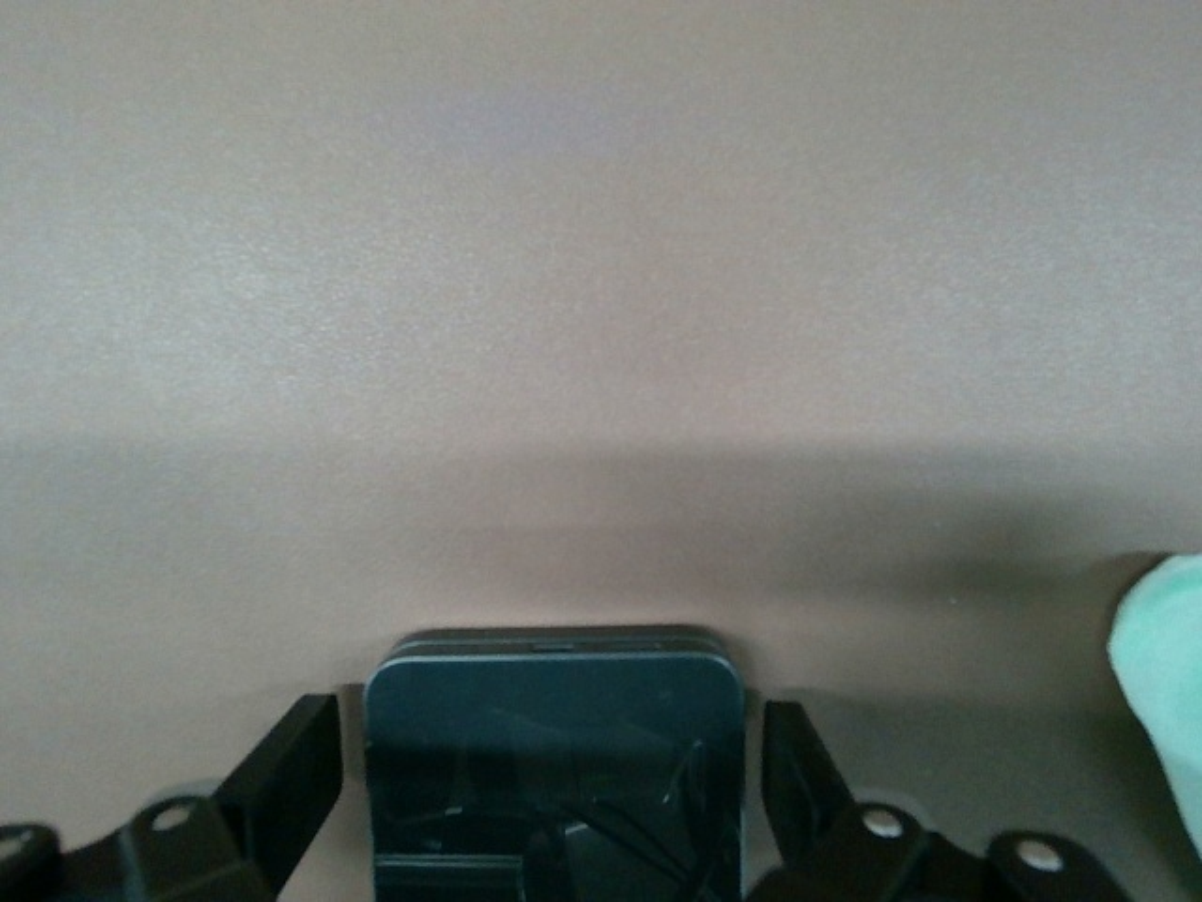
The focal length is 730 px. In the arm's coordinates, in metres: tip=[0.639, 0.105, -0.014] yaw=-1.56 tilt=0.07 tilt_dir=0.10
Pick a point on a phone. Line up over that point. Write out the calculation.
Phone: at (553, 765)
Going straight down, the gripper lands at: (557, 718)
Gap right in the image ≈ 0.001 m
Gap up in the image ≈ 0.000 m
Image right, in the arm's axes = (cos(yaw), sin(yaw)) = (cos(-1.56), sin(-1.56)) = (0.011, -1.000)
Image up, in the arm's axes = (-sin(yaw), cos(yaw)) = (1.000, 0.011)
Move = gap right × image right + gap up × image up = 0.001 × (0.011, -1.000) + 0.000 × (1.000, 0.011) = (0.000, -0.001) m
New position = tip + move = (0.639, 0.105) + (0.000, -0.001) = (0.639, 0.104) m
Distance to move = √(0.000² + (-0.001)²) = 0.001 m
Lined up before moving (within 0.02 m)? 0.001 < 0.02, so yes
